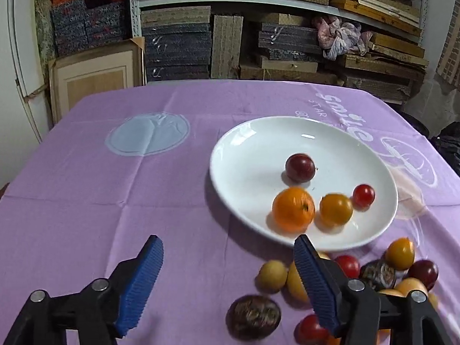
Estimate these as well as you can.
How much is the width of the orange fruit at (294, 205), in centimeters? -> 4.4 cm or so.
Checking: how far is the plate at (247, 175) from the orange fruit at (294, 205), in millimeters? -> Just about 99 mm.
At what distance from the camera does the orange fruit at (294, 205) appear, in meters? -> Estimated at 0.225 m.
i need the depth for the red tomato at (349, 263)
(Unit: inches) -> I'd say 7.5 in.
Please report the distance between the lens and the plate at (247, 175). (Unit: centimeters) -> Close to 31.0 cm.
